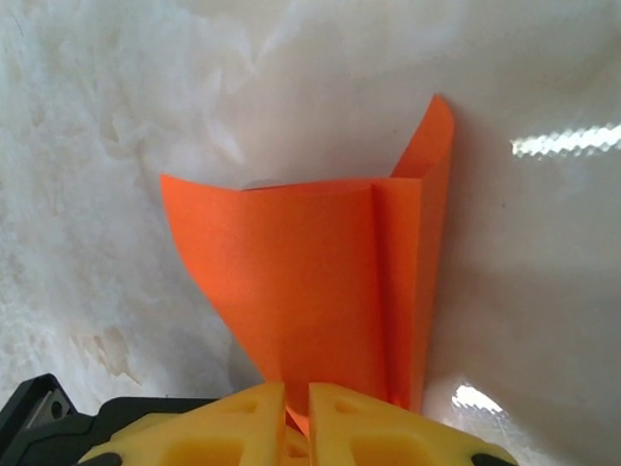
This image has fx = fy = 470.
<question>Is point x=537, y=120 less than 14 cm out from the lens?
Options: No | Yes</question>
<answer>Yes</answer>
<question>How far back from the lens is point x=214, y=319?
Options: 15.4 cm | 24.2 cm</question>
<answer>15.4 cm</answer>
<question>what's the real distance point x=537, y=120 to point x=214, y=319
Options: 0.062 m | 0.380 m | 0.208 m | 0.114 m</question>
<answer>0.114 m</answer>
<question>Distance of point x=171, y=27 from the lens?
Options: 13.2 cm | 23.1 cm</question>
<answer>13.2 cm</answer>
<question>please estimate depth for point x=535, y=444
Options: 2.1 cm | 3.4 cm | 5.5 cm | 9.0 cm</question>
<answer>9.0 cm</answer>
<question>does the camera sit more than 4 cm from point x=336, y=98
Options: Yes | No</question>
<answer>Yes</answer>
